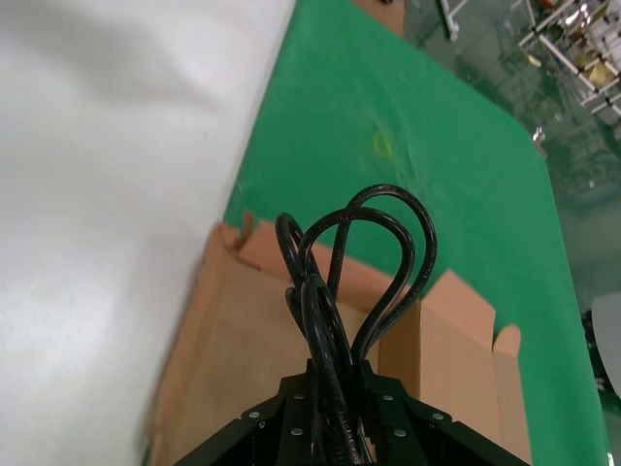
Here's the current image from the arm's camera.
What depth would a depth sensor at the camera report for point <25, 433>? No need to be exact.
Approx. 233 millimeters.
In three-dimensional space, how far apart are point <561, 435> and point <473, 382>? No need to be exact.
Approx. 180 millimeters.
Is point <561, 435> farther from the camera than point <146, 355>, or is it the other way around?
Point <561, 435>.
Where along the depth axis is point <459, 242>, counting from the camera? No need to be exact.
Approx. 525 millimeters.
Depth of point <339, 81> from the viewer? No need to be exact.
Approx. 535 millimeters.
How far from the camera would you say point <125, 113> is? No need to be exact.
Approx. 356 millimeters.
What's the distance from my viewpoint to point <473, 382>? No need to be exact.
Approx. 408 millimeters.
